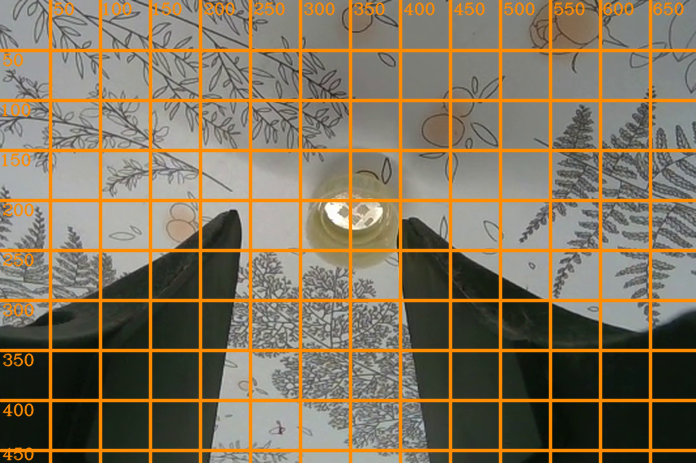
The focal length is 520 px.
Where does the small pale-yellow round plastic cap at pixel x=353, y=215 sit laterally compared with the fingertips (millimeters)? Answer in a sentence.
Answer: The lateral offset of the small pale-yellow round plastic cap at pixel x=353, y=215 from the gripper fingertips is 11 mm right.
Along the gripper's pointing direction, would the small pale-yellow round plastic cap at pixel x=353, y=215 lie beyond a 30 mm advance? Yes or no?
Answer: No.
